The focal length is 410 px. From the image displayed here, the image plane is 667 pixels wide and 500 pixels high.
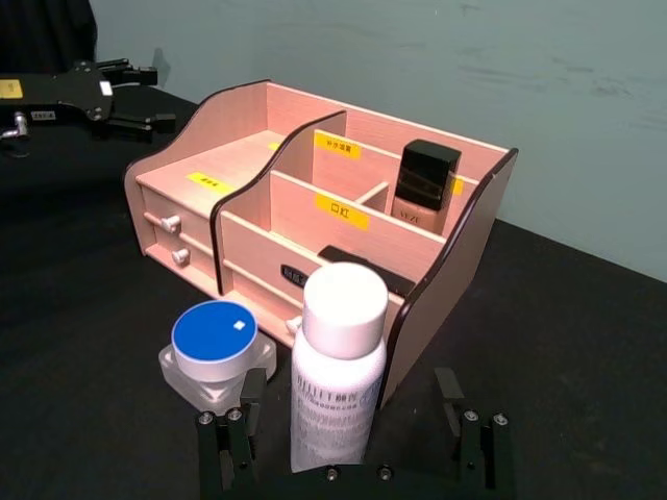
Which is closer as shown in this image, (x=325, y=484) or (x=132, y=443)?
(x=325, y=484)

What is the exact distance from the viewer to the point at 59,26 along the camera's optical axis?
0.863 meters

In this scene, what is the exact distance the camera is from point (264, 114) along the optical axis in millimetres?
462

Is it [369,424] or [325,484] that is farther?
[369,424]

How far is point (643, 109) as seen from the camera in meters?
0.389

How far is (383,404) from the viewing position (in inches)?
11.24

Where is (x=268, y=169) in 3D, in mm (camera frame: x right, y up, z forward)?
(-52, 67, 341)

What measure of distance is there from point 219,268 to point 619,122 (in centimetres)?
41.0

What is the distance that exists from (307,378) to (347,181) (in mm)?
231

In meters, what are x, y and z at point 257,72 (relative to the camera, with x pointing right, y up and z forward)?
(-0.120, 0.293, 0.672)

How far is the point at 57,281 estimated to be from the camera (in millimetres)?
369

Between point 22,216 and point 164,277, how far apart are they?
205 millimetres

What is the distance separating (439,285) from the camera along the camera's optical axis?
0.276m

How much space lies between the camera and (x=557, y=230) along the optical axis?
48.8 centimetres

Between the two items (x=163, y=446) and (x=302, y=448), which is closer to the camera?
(x=302, y=448)

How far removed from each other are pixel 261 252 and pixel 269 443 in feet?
0.427

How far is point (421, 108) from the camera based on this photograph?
0.526 meters

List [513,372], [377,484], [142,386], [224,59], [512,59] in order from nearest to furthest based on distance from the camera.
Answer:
[377,484] < [142,386] < [513,372] < [512,59] < [224,59]

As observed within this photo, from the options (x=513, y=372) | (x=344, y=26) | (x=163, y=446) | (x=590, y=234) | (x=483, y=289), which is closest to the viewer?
(x=163, y=446)

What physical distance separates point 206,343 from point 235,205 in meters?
0.116

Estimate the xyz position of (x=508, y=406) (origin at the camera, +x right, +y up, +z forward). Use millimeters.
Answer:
(128, -113, 295)

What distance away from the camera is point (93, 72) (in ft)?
1.296

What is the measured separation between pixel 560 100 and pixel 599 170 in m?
0.086
